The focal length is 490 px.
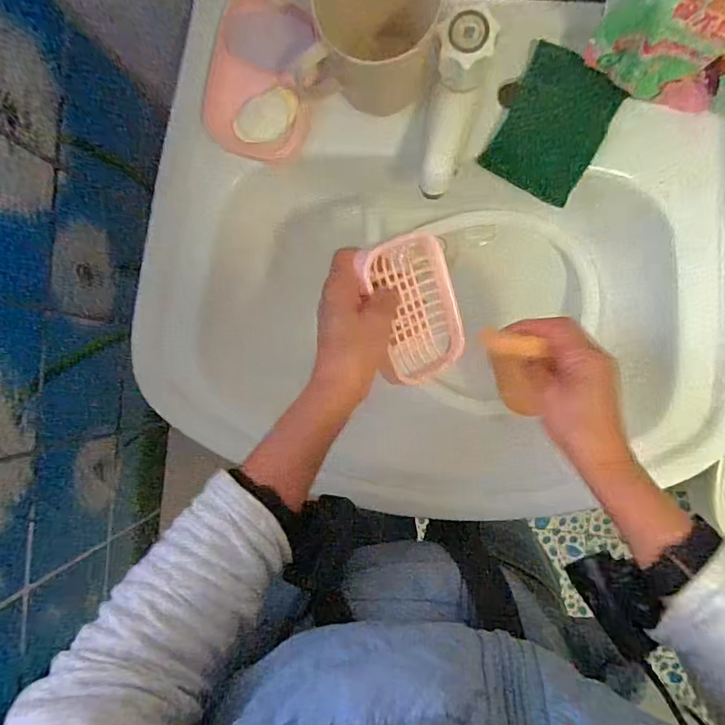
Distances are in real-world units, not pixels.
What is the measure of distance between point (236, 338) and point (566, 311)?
1.205 ft

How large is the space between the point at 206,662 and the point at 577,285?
49.2cm

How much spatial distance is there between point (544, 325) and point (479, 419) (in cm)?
13.9

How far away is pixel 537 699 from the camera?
204 millimetres

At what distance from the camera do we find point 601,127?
1.427 feet

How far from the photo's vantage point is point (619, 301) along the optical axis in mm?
503

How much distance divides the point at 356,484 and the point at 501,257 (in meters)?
0.315

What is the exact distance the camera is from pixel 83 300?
56.8 cm

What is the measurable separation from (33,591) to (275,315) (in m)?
0.408

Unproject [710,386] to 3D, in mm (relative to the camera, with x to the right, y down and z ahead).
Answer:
(320, 23, 450)

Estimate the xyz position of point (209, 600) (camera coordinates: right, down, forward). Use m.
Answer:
(-0.093, 0.145, 0.287)

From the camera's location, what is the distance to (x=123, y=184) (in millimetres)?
618

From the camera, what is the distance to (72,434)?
570 millimetres

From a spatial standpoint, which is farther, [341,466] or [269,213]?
[269,213]

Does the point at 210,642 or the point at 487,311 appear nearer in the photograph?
the point at 210,642

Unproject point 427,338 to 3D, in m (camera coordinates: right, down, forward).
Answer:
(0.060, -0.021, 0.449)

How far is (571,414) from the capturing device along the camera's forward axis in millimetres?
365

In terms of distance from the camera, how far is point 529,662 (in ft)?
0.755

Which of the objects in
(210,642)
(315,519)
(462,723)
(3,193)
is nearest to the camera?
(462,723)

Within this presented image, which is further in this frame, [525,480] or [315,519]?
[525,480]

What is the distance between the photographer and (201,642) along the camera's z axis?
0.279 metres

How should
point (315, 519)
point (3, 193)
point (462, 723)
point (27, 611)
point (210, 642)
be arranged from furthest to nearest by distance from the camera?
point (27, 611) → point (3, 193) → point (315, 519) → point (210, 642) → point (462, 723)

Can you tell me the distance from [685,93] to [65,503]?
749 millimetres
